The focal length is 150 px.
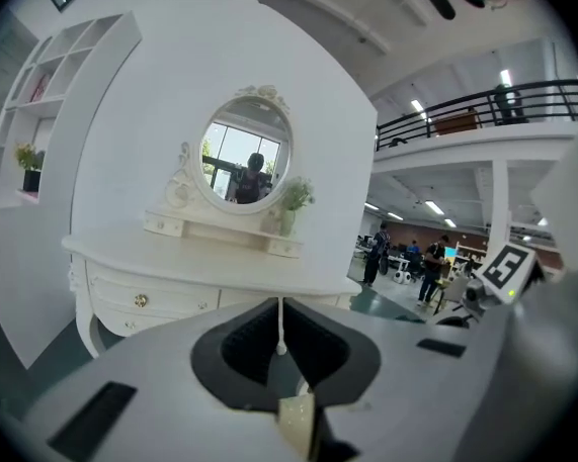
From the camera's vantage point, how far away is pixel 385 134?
321.3cm

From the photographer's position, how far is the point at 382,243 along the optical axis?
398.5 cm

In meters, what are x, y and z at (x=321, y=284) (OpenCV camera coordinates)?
(0.110, 0.181, 0.498)

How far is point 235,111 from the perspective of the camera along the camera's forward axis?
2.107 ft

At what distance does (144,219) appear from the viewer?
0.46 meters

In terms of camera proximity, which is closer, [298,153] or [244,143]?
[244,143]

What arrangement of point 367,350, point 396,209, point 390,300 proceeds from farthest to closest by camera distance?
point 396,209, point 390,300, point 367,350

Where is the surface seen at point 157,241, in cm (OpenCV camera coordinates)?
(-46.8, 4.4, 43.4)

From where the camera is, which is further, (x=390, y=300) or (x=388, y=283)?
(x=388, y=283)

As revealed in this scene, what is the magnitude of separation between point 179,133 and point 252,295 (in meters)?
0.78

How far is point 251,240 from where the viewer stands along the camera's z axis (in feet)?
2.41

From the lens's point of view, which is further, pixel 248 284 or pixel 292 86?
pixel 292 86

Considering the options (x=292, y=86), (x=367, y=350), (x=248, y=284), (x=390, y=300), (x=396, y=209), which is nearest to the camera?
(x=367, y=350)

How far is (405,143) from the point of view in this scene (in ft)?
9.04

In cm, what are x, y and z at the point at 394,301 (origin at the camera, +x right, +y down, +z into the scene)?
(198.9, 135.1, 246.2)

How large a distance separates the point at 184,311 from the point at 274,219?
54.3 cm

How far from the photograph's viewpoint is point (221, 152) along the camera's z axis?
0.66 meters

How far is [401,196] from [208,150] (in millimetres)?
5601

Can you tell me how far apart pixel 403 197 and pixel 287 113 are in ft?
17.32

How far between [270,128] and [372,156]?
85.2 cm

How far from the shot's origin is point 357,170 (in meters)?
1.02

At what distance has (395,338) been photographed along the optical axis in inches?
2.12

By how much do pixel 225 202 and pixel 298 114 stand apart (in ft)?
2.14
